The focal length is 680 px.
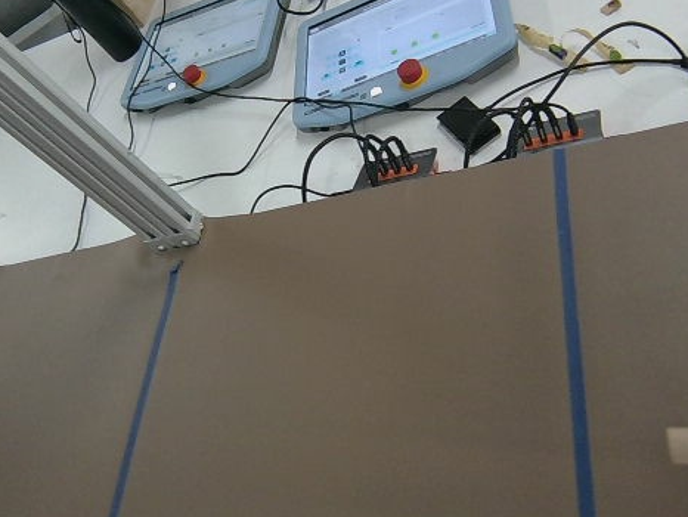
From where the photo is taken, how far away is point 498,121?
0.75 meters

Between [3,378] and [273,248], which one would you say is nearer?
[273,248]

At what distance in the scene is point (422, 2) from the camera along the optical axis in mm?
878

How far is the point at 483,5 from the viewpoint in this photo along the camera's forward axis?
2.687 ft

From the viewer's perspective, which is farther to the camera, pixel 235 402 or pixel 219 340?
pixel 219 340

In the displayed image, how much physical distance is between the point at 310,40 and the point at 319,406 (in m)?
0.59

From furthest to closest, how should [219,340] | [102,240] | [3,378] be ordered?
[102,240], [3,378], [219,340]

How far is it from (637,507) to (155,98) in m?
0.90

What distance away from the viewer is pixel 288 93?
96.4cm

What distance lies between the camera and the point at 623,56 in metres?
0.72

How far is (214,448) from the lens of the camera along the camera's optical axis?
58.7 cm

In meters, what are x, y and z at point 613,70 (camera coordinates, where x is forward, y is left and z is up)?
(0.720, -0.285, 0.199)

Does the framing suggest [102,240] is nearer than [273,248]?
No

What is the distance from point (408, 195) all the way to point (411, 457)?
23.6 cm

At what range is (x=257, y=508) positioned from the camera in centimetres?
54.1

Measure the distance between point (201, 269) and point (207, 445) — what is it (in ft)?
0.62

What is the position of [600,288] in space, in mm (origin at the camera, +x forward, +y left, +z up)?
(501, -185, -22)

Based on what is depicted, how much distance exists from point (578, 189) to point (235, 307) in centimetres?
32.8

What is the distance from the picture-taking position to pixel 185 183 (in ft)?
3.19

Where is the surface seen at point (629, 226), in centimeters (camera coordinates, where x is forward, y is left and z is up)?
(51.4, -21.3, 2.4)

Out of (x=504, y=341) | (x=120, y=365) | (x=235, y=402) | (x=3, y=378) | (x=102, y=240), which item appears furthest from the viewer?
(x=102, y=240)

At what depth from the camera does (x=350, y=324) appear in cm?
58.6

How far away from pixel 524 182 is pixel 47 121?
0.41 metres
